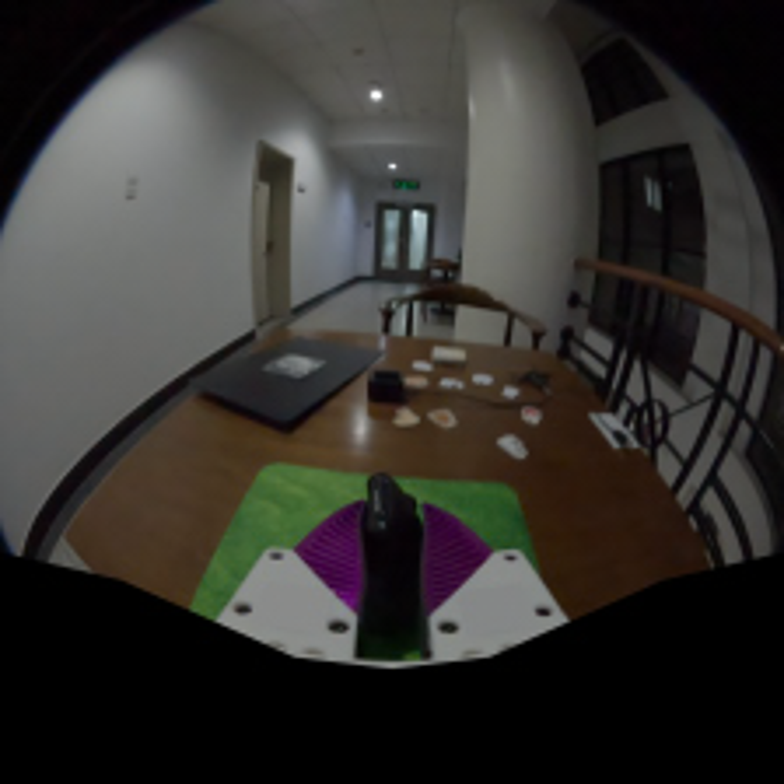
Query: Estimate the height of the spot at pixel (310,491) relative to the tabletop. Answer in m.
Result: 0.000 m
